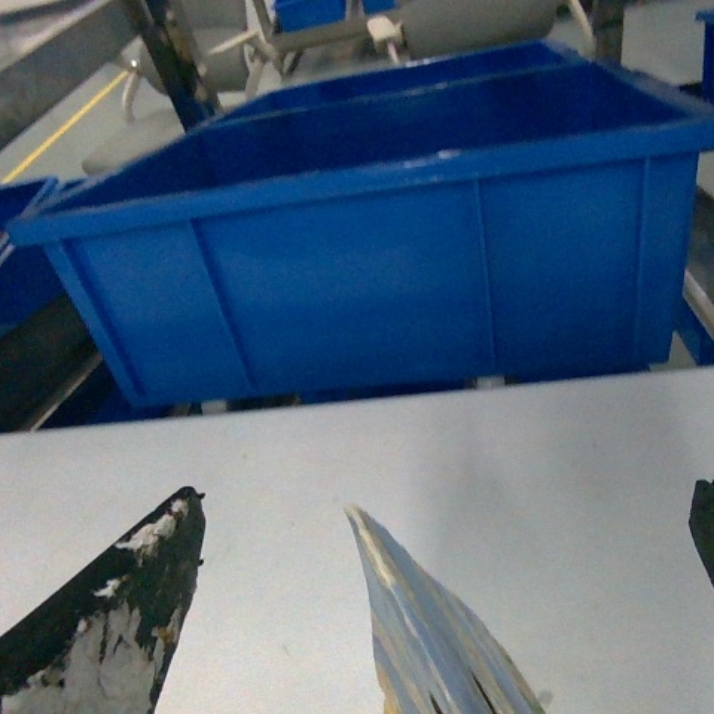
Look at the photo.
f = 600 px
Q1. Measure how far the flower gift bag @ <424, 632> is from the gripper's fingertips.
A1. 0.041 m

